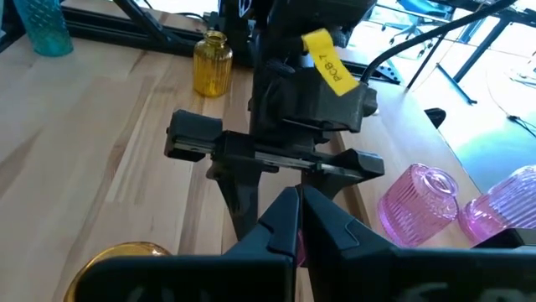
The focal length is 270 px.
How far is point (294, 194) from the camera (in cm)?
9.5
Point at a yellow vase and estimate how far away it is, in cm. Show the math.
Position in the image: (213, 53)
Endpoints: (213, 30), (213, 96)
Size in the image = 96 - 30 = 66 px
Actual size ≈ 10.3 cm
Distance from the camera = focal length · actual size / size in the image = 270 · 10.3 / 66 = 42.1 cm
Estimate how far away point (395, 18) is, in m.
3.329
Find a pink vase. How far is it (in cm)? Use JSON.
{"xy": [417, 205], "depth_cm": 26.4}
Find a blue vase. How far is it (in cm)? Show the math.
Position in the image: (39, 12)
Endpoints: (27, 31), (63, 20)
Size in the image = √((63 - 27)² + (31 - 20)²) = 38 px
Actual size ≈ 5.5 cm
Distance from the camera = focal length · actual size / size in the image = 270 · 5.5 / 38 = 39.1 cm
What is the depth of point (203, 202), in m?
0.326
